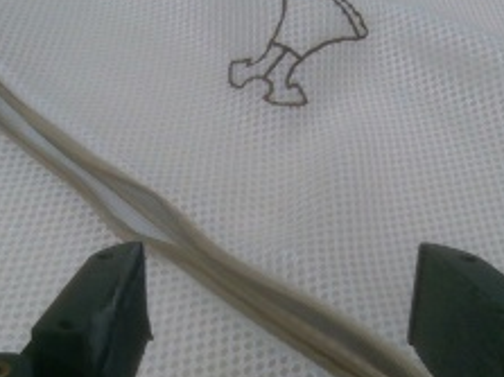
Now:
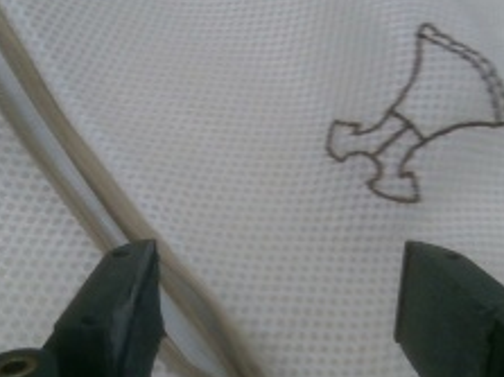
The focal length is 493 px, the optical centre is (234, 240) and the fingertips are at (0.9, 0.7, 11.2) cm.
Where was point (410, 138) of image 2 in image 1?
[289, 59]
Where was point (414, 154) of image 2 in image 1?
[295, 69]
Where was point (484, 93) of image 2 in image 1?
[341, 15]
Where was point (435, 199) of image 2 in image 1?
[320, 100]
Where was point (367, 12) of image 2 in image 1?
out of view
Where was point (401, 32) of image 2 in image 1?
out of view
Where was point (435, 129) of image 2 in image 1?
[307, 48]
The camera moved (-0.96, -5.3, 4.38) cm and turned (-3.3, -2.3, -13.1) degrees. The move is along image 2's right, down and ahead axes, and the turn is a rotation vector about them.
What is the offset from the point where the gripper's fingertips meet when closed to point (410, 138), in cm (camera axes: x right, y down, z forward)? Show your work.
In image 1: (289, 59)
Lens distortion: small
Without the rotation = (289, 59) rotated by (3.3, 2.3, 13.1) degrees = (355, 45)
Parallax in y = 45 - 138 = -93 px
Pixels from centre = 45 - 240 = -195 px
Depth = (focal length × move down - pixels from centre × move ahead) / parallax = (493 × (-5.3) - (-195) × 4.38) / (-93) = (-2612.9 - (-854.1)) / (-93) = -1758.8 / (-93) = 18.9 cm
Right of the camera = (x - centre x) × depth / focal length = (410 - 234) × 18.9 / 493 = 6.7 cm
Down from the camera = (y - centre y) × depth / focal length = (138 - 240) × 18.9 / 493 = -3.9 cm
Offset = (right, down, depth) - fingertips = (6.7, -3.9, 18.9) - (0.9, 0.7, 11.2) = (5.8, -4.6, 7.7) cm
Would closing now pinch that exact spot? no
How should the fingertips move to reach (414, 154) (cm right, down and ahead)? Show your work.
In image 1: (295, 69)
Lens distortion: small
Without the rotation = (295, 69) rotated by (3.3, 2.3, 13.1) degrees = (358, 57)
Parallax in y = 57 - 154 = -97 px
Pixels from centre = 57 - 240 = -183 px
Depth = (focal length × move down - pixels from centre × move ahead) / parallax = (493 × (-5.3) - (-183) × 4.38) / (-97) = (-2612.9 - (-801.54)) / (-97) = -1811.36 / (-97) = 18.7 cm
Right of the camera = (x - centre x) × depth / focal length = (414 - 234) × 18.7 / 493 = 6.8 cm
Down from the camera = (y - centre y) × depth / focal length = (154 - 240) × 18.7 / 493 = -3.3 cm
Offset = (right, down, depth) - fingertips = (6.8, -3.3, 18.7) - (0.9, 0.7, 11.2) = (5.9, -4.0, 7.5) cm
Would closing now pinch that exact spot? no
